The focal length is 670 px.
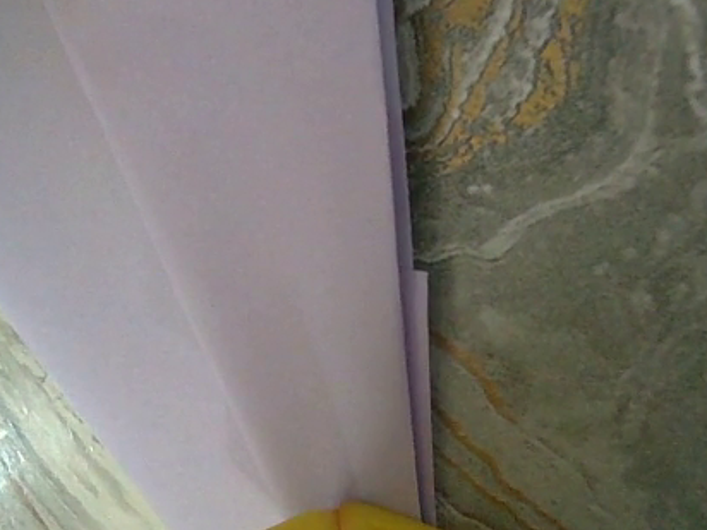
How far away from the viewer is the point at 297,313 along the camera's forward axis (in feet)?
0.288

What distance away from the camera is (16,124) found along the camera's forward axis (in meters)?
0.112

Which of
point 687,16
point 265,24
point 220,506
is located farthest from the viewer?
point 220,506

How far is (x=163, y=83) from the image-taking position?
0.090 meters

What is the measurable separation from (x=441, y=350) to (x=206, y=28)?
1.94 inches

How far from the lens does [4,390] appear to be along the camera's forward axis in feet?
0.429

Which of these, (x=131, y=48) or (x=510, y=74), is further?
(x=131, y=48)

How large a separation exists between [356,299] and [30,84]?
0.068m

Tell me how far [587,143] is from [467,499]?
0.148 ft

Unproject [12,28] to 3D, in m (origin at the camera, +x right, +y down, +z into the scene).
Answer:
(-0.055, -0.038, 0.107)

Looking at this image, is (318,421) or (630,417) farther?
(318,421)

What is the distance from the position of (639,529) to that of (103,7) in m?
0.095

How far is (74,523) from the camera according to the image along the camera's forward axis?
130mm

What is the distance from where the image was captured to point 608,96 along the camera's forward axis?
0.064m

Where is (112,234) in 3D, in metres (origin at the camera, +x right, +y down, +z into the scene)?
(-0.038, -0.005, 0.105)

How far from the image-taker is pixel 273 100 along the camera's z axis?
0.081 metres

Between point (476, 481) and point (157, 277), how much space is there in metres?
0.055

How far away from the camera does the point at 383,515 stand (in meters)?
0.084

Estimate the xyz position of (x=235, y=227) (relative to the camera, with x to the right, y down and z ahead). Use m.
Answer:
(-0.016, -0.005, 0.089)

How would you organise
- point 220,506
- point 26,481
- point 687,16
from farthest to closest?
point 26,481
point 220,506
point 687,16

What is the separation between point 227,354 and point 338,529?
30 mm

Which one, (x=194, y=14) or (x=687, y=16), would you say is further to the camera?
(x=194, y=14)

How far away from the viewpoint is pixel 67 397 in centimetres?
12.0
